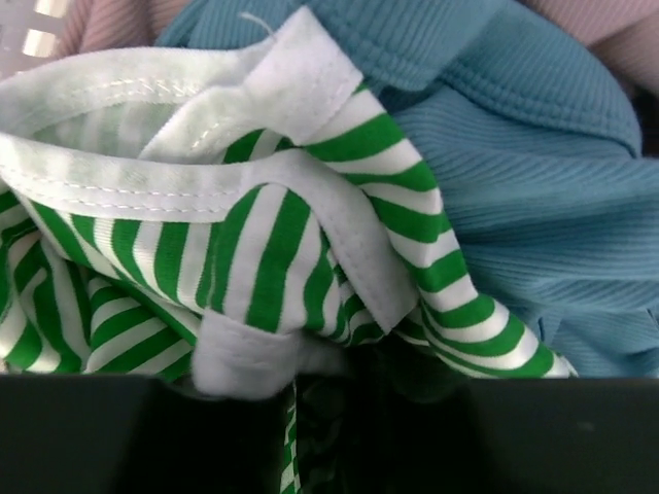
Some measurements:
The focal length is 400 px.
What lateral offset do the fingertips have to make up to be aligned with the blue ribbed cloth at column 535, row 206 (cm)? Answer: 5.2 cm right to line up with the blue ribbed cloth at column 535, row 206.
